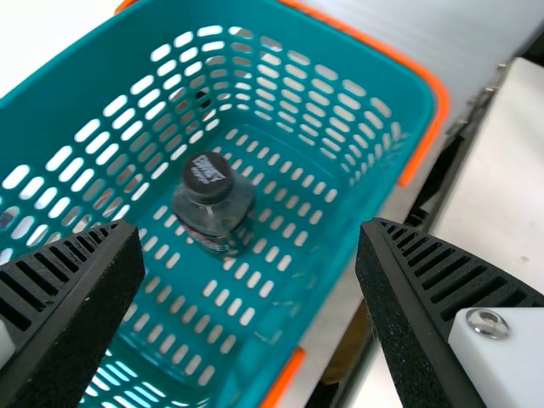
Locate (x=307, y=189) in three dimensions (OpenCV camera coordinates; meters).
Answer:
(0.046, -0.013, 0.433)

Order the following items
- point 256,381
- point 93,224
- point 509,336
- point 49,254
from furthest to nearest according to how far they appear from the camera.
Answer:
point 93,224
point 256,381
point 49,254
point 509,336

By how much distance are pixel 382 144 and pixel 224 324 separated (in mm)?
253

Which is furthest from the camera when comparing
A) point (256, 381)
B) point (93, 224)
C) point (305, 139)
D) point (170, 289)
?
point (305, 139)

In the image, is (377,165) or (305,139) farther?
(305,139)

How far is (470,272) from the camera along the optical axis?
0.084 metres

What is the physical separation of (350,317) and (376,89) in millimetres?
244

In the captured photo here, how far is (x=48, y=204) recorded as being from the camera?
29.5 cm

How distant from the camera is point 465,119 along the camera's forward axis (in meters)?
0.410

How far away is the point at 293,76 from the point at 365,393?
0.307 meters

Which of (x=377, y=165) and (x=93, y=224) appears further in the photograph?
(x=93, y=224)

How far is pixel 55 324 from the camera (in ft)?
0.231

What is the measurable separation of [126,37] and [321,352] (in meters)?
0.356

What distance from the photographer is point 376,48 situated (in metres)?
0.291

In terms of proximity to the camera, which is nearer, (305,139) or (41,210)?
(41,210)

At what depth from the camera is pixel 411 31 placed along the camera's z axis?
56.3 cm

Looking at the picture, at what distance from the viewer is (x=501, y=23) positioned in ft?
1.585

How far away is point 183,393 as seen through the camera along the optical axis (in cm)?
32.7

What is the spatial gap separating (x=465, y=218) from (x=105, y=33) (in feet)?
1.077

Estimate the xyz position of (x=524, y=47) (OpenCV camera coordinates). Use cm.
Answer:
(27.3, -16.4, 35.5)

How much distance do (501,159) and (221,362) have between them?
0.340 metres

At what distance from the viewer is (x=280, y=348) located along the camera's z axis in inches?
6.75

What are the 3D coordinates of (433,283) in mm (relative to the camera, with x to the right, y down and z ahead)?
(42, 22, 86)
